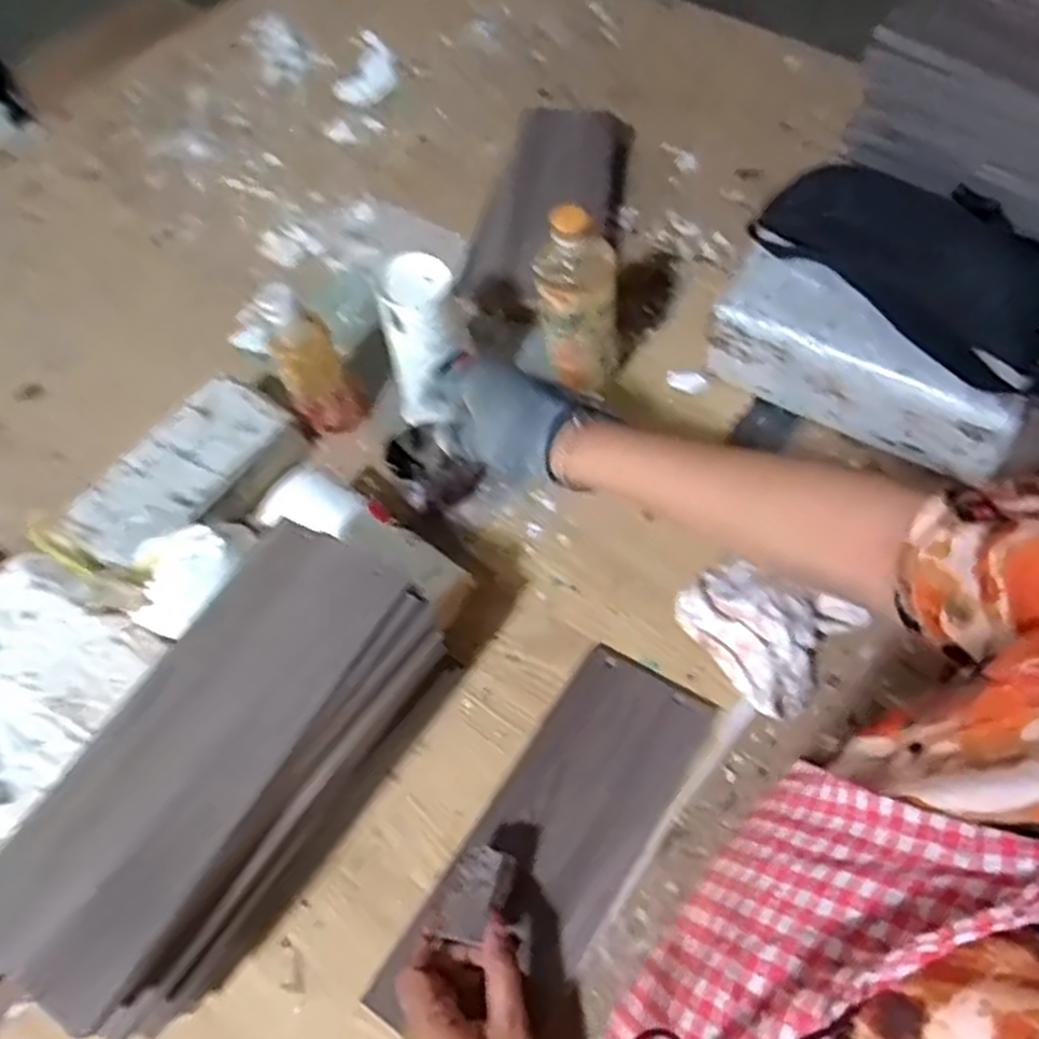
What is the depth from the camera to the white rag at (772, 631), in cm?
65.6
